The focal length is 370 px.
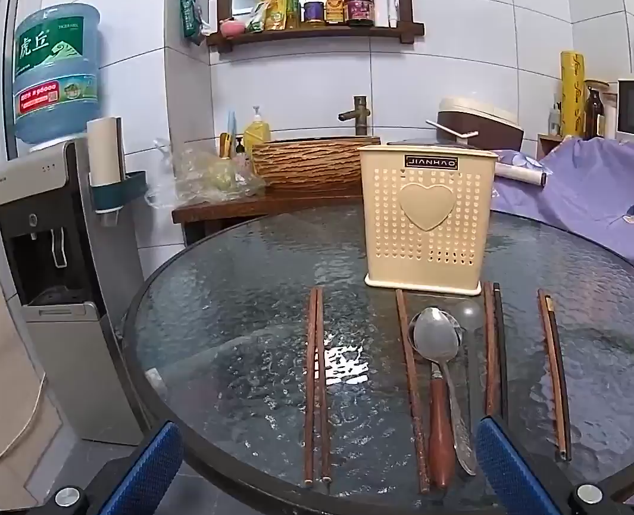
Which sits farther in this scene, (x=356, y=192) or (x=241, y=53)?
(x=241, y=53)

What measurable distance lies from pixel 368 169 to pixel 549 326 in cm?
24.0

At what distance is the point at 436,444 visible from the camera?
0.184m

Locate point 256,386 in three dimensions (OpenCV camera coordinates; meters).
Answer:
(-0.047, 0.097, 0.264)

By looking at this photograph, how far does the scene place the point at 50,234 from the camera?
0.771 m

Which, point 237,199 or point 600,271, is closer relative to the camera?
point 600,271

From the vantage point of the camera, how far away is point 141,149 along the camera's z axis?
0.957 metres

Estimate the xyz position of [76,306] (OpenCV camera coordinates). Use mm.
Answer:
(-636, 103, 809)

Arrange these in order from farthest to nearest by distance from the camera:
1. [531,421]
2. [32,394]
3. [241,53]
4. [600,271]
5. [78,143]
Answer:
1. [241,53]
2. [32,394]
3. [78,143]
4. [600,271]
5. [531,421]

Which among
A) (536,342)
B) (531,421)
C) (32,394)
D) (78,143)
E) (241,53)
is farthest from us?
(241,53)

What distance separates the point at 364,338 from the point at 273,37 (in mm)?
1234

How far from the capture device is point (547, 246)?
0.538 m

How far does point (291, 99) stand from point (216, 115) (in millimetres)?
291

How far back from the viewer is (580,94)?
100.6 cm

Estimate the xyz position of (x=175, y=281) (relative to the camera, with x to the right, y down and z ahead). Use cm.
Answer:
(-19.5, 2.8, 47.7)

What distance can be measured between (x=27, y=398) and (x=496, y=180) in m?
1.510

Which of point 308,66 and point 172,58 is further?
point 308,66

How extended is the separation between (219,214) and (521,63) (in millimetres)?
1291

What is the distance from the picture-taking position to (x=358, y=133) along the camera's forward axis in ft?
4.049

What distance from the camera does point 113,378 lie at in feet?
2.903

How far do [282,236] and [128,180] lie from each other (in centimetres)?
49.8

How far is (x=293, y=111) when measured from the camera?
129.5 cm

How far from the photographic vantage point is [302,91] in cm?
127.1
